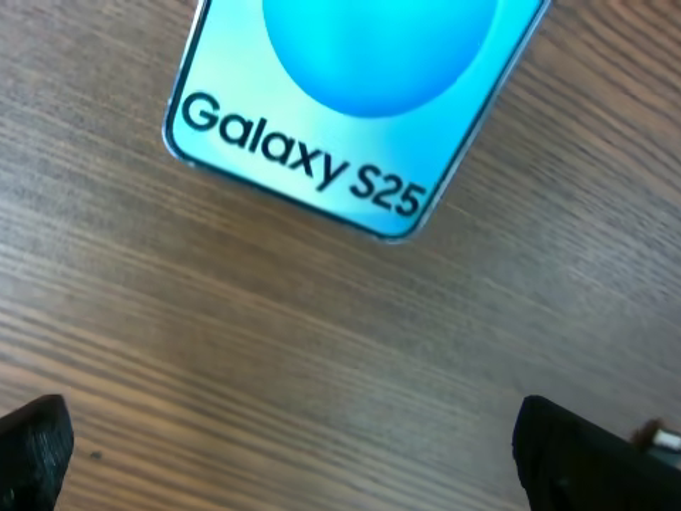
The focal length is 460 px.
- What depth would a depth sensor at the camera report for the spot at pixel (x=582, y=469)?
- 78 millimetres
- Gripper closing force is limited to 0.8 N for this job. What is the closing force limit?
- 0.8 N
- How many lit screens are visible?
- There is one lit screen.
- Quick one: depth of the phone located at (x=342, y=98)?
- 108 millimetres
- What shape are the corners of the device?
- Rounded
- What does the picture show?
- A flat device with a bright blue screen lies on a brown wood-grain surface, with dark gripper tips at the lower corners.
